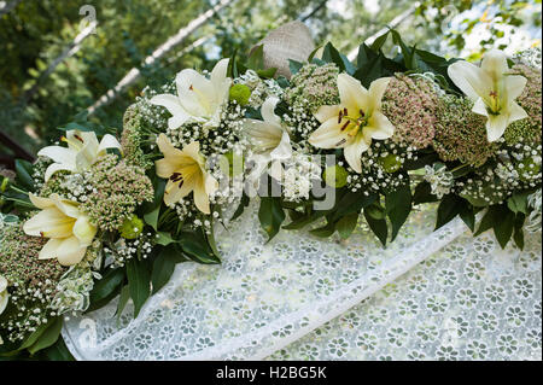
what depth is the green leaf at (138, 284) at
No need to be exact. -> Its depth is about 1.3m.
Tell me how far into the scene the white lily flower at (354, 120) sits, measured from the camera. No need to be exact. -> Maybe 1.3m.
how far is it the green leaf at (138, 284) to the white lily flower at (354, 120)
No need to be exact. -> Estimated: 0.5m.
